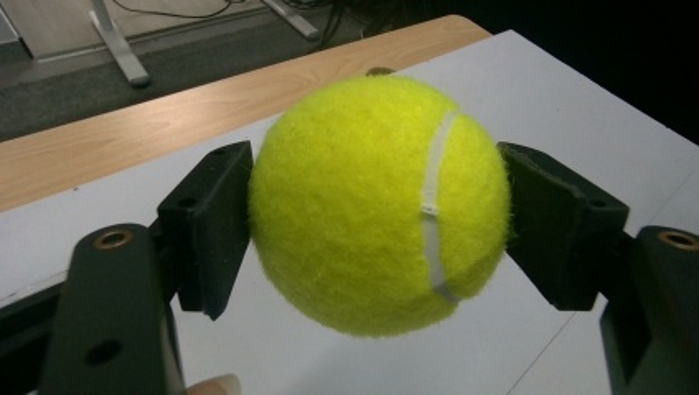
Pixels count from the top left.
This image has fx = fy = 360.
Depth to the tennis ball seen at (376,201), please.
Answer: 8 centimetres
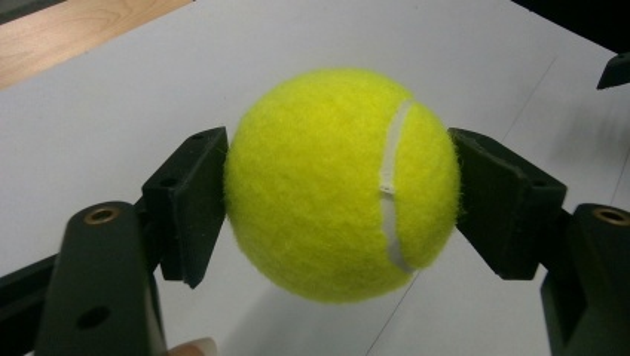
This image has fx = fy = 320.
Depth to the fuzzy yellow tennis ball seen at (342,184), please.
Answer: 8 centimetres
